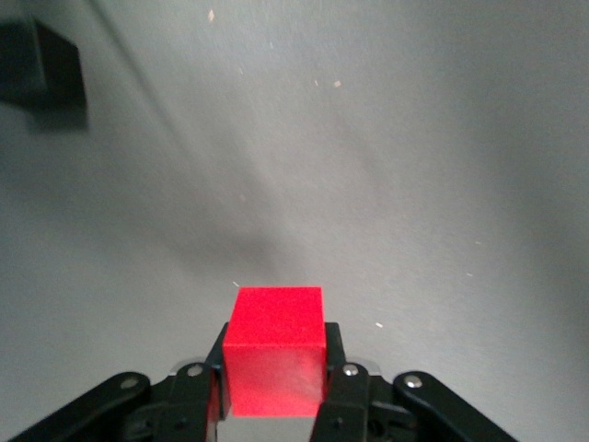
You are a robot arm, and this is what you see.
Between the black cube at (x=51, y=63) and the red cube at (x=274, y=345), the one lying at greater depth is the black cube.
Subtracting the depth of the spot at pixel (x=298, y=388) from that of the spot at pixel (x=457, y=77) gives 8.9 centimeters.
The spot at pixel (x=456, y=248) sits 22.1 centimeters from the camera.
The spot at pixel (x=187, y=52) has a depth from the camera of 20.9 centimeters.
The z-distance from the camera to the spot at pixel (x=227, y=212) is 21.9 centimeters.
